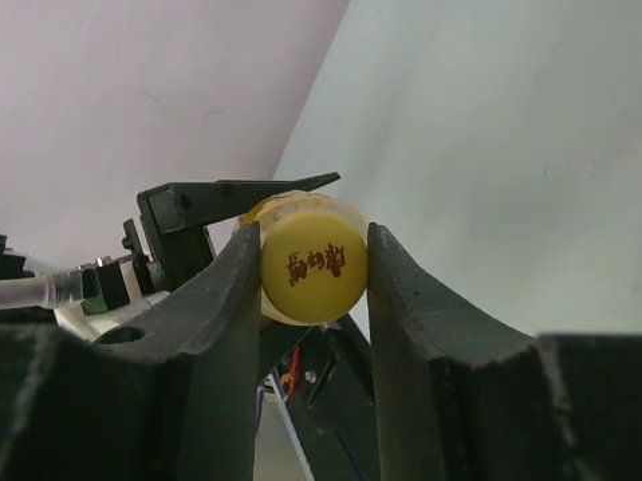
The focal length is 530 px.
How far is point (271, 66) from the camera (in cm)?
84.2
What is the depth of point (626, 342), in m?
0.03
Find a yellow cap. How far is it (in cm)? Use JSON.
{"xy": [314, 251], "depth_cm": 12.7}
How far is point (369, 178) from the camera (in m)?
0.62
